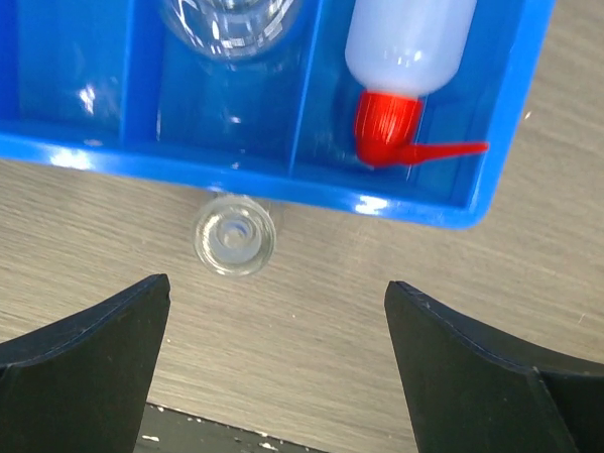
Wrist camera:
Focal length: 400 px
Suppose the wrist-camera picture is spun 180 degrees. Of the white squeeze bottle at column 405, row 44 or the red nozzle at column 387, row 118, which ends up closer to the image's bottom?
the white squeeze bottle

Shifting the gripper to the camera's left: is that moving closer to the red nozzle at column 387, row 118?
no

